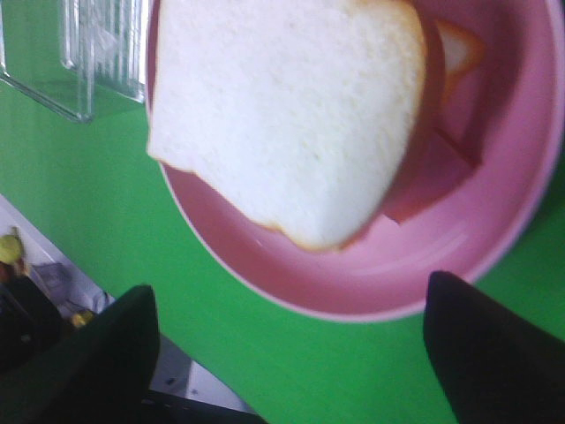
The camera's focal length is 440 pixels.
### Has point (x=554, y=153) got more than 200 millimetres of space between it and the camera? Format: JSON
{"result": false}

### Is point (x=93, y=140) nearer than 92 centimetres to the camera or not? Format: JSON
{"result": true}

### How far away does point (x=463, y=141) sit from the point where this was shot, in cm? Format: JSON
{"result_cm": 17.7}

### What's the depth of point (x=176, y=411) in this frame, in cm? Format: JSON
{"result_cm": 60.5}

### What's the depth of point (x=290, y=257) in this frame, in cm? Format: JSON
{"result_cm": 24.4}

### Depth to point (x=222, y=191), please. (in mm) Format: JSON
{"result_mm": 200}

